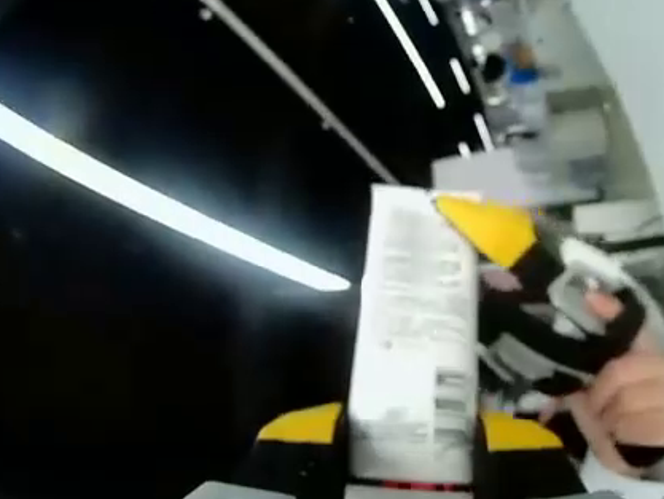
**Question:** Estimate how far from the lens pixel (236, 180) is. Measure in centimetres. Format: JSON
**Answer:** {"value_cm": 243.0}

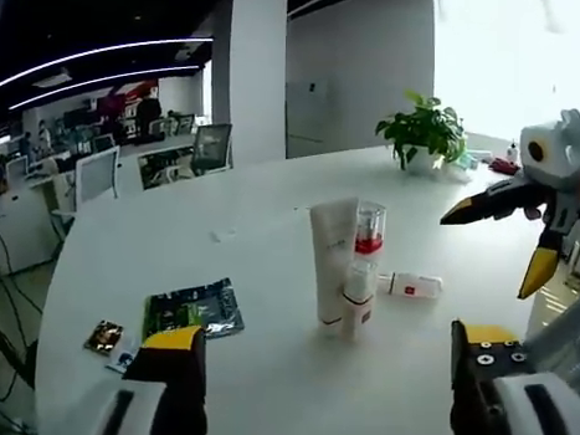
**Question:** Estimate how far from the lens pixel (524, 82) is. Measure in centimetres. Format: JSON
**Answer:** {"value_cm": 131.4}

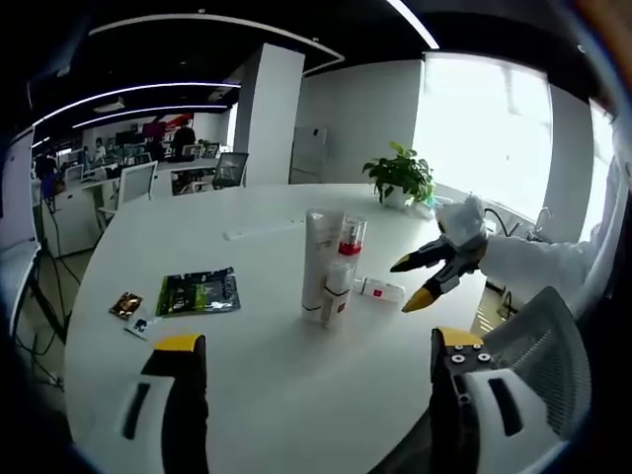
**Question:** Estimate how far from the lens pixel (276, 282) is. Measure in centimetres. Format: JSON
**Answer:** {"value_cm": 39.7}

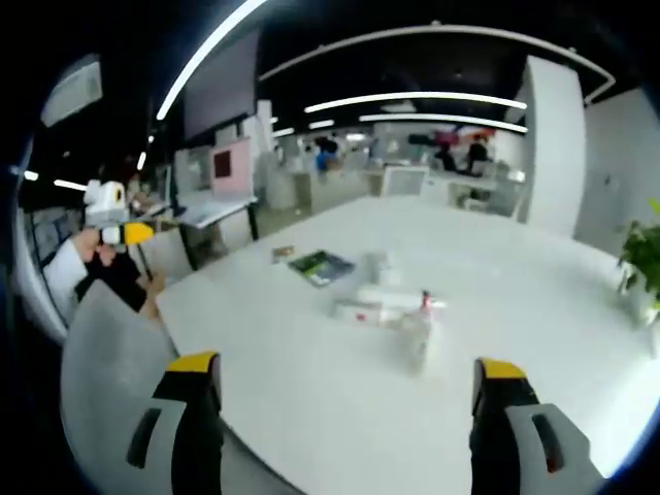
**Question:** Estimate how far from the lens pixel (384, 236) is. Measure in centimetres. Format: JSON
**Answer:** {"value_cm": 70.5}

